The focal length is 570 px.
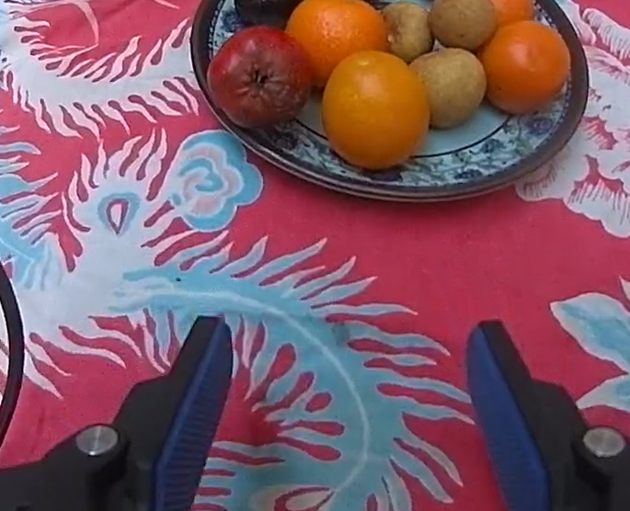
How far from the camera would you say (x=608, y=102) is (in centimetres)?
19.9

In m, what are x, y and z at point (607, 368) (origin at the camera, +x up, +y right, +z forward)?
(-0.036, 0.087, 0.151)

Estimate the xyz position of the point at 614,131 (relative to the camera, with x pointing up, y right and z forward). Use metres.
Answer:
(0.046, 0.116, 0.193)

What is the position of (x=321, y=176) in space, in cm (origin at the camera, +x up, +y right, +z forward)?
(2.3, 0.2, 16.2)

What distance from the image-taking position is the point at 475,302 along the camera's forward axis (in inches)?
6.33

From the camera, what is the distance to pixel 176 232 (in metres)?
0.170

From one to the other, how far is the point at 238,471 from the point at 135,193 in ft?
0.300

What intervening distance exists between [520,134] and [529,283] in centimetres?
5.4

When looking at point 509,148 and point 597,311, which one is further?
point 509,148

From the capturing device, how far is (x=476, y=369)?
114mm

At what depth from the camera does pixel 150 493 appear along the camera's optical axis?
0.075 meters

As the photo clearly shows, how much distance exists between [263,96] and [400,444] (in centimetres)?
10.3

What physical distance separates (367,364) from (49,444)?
93 mm

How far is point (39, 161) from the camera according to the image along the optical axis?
0.595 ft

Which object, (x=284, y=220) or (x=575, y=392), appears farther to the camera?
(x=284, y=220)

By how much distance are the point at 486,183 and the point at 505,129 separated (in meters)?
0.036

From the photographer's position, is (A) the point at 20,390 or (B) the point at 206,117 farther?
(B) the point at 206,117

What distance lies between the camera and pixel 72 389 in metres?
0.147

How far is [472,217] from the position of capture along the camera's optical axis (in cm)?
17.3

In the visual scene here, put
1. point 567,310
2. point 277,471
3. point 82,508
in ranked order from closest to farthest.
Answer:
point 82,508, point 277,471, point 567,310

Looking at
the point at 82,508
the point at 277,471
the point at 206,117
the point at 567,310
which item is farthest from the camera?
the point at 206,117

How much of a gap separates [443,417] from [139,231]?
0.105 meters

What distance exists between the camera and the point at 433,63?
16.9cm
